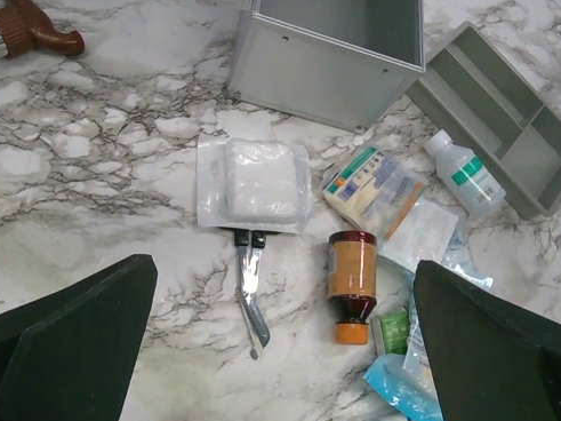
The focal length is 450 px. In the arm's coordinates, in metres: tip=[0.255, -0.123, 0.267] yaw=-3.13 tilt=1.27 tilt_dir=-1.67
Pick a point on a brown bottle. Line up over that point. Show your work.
Brown bottle: pixel (353, 248)
Going straight down, the gripper lands at: (188, 344)
Error right in the image ≈ 0.133 m
Error up in the image ≈ 0.083 m
Image right, in the arm's axes = (cos(yaw), sin(yaw)) = (cos(-3.13), sin(-3.13)) = (-1.000, -0.012)
Image up, in the arm's axes = (-sin(yaw), cos(yaw)) = (0.012, -1.000)
Move = error right × image right + error up × image up = 0.133 × (-1.000, -0.012) + 0.083 × (0.012, -1.000) = (-0.132, -0.085) m
Target = tip + move = (0.255, -0.123) + (-0.132, -0.085) = (0.123, -0.208) m
Distance to move = √((-0.132)² + (-0.085)²) = 0.157 m
Already lined up (within 0.02 m)? 0.157 ≥ 0.02, so no
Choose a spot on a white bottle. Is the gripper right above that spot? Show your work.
White bottle: pixel (464, 174)
Going straight down, the gripper lands at: (188, 344)
Error right in the image ≈ 0.269 m
Error up in the image ≈ 0.181 m
Image right, in the arm's axes = (cos(yaw), sin(yaw)) = (cos(-3.13), sin(-3.13)) = (-1.000, -0.012)
Image up, in the arm's axes = (-sin(yaw), cos(yaw)) = (0.012, -1.000)
Move = error right × image right + error up × image up = 0.269 × (-1.000, -0.012) + 0.181 × (0.012, -1.000) = (-0.267, -0.184) m
Target = tip + move = (0.255, -0.123) + (-0.267, -0.184) = (-0.012, -0.307) m
Distance to move = √((-0.267)² + (-0.184)²) = 0.324 m
Lined up (within 0.02 m)? 0.324 ≥ 0.02, so no
